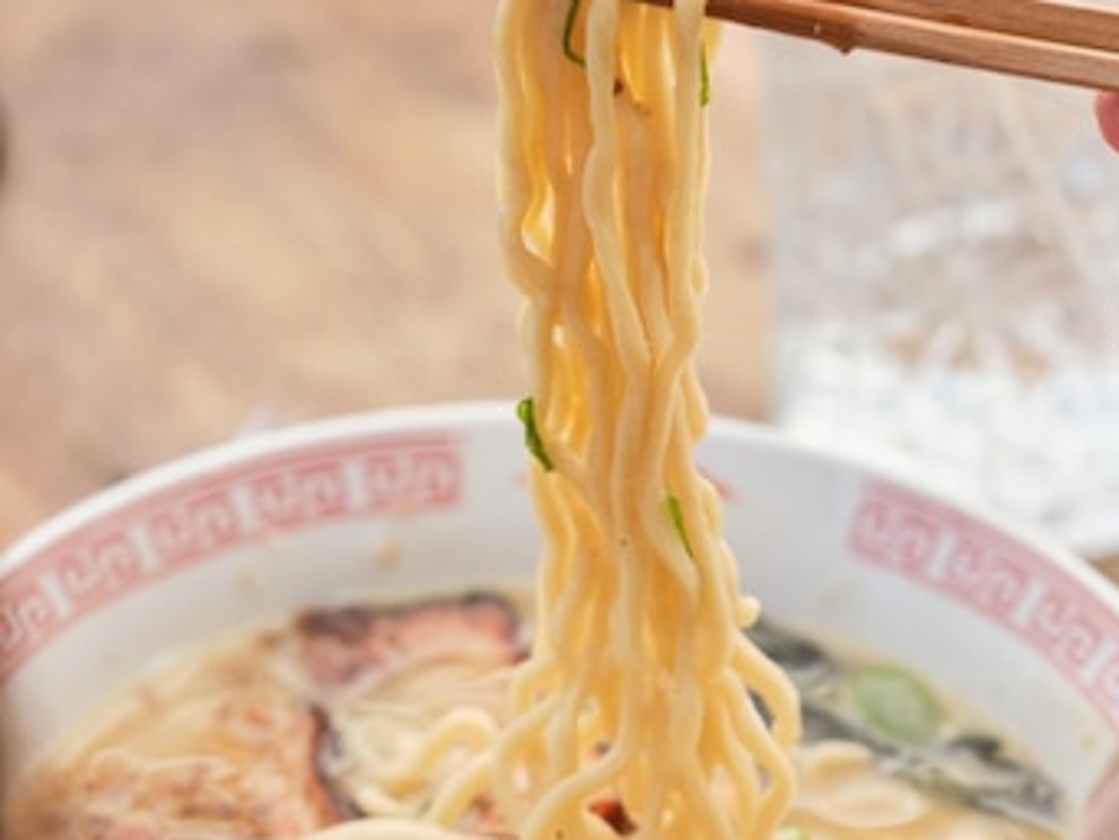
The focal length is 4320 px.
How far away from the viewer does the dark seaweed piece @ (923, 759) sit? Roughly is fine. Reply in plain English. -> Measured from the camera, the dark seaweed piece @ (923, 759) is 718 mm away.
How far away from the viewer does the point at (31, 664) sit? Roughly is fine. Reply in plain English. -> The point at (31, 664) appears at a camera distance of 704 mm.
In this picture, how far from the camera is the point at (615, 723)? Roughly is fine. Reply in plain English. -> The depth of the point at (615, 723) is 670 mm.
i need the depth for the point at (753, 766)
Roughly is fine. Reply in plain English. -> The camera sees the point at (753, 766) at a depth of 665 mm.
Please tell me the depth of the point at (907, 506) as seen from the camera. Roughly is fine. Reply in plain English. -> The picture puts the point at (907, 506) at a depth of 727 mm.
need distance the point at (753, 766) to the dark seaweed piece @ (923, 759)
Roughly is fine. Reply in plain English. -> In the real scene, the point at (753, 766) and the dark seaweed piece @ (923, 759) are separated by 60 mm, point to point.
